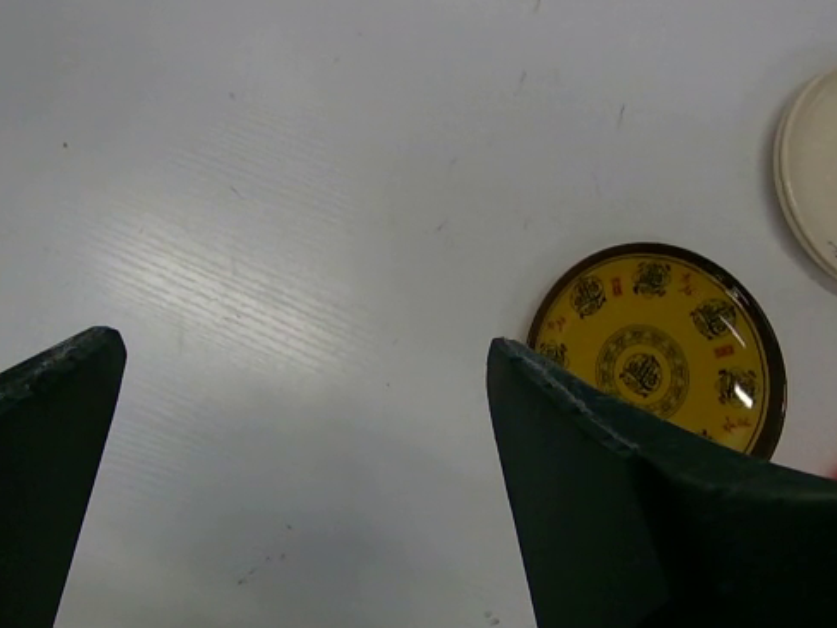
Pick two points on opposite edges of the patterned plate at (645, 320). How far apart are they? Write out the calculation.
Physical span ≈ 13.8 cm
Edges: (560, 280), (785, 386)
Span in the image = √((785 - 560)² + (386 - 280)²) = 249 px
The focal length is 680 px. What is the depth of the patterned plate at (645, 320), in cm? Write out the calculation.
Distance = focal length · physical span / span in the image = 680 · 13.8 / 249 = 37.7 cm
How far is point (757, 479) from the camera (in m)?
0.07
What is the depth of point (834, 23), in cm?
42.3
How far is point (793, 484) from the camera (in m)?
0.07
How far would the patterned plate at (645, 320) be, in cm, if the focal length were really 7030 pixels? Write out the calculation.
Distance = focal length · physical span / span in the image = 7030 · 13.8 / 249 = 389.6 cm
